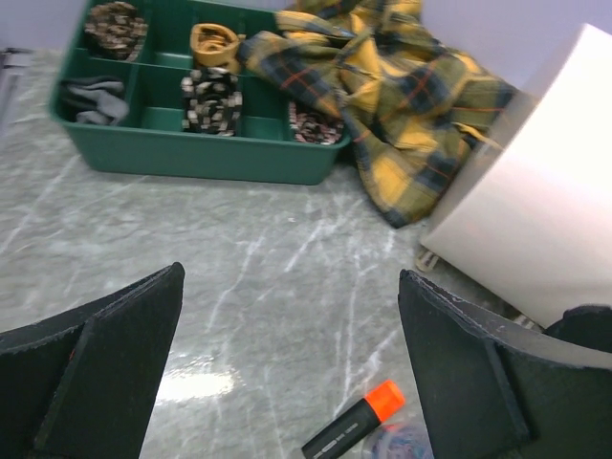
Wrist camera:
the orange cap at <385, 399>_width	3 cm
